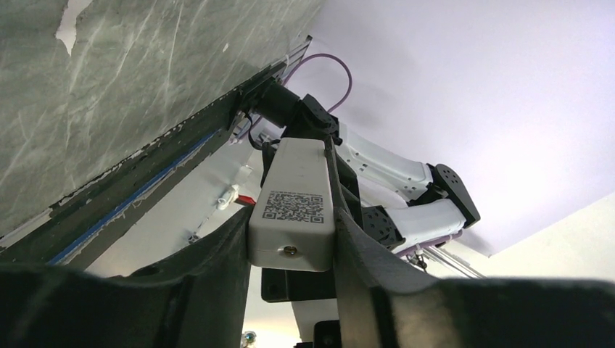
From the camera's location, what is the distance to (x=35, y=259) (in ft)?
0.677

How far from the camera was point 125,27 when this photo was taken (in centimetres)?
15.9

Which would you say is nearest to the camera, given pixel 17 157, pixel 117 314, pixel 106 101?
pixel 117 314

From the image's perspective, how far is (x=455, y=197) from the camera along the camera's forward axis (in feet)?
1.713

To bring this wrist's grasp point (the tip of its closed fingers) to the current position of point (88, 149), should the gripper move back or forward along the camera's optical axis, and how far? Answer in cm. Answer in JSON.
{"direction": "forward", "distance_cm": 4.3}

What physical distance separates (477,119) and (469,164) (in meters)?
0.120

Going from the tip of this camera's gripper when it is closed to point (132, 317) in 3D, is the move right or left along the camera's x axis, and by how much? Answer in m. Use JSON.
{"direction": "left", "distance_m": 0.021}

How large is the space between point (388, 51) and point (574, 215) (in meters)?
0.608

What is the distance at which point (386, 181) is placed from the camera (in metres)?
0.545

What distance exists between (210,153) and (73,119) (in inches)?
11.82

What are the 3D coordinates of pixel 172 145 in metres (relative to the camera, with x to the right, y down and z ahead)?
(-0.136, -0.031, 0.318)

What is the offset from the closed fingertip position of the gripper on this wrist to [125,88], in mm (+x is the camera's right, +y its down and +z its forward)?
(-105, -71, 41)

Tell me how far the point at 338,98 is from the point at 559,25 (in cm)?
45.6

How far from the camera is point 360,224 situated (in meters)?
0.276

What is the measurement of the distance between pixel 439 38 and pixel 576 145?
0.386 metres

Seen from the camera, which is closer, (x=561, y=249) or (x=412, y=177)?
(x=412, y=177)

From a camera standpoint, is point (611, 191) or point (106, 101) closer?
point (106, 101)

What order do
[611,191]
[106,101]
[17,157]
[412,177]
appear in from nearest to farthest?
[17,157] → [106,101] → [412,177] → [611,191]

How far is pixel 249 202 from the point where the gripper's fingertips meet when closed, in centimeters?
93.5

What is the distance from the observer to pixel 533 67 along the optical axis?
63.0 centimetres

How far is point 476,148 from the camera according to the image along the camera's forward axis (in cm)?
74.6

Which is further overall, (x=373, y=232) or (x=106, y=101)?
(x=373, y=232)

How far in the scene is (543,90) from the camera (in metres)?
0.646

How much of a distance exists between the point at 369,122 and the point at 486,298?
78.6 cm

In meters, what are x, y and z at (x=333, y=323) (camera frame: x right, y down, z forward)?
(0.022, 0.120, 0.252)

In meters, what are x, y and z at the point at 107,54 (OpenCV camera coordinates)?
(-0.102, -0.062, 0.159)

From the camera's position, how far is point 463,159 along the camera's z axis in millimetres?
769
